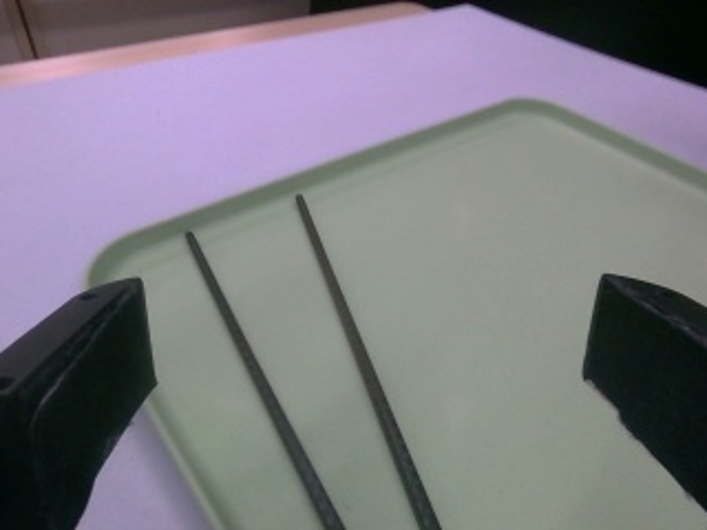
Let me know the depth of the spot at (153,248).
9.2 inches

How far away from the viewer does the spot at (312,82) sit?
16.1 inches

What's the range from the camera to the spot at (169,436)?
6.2 inches

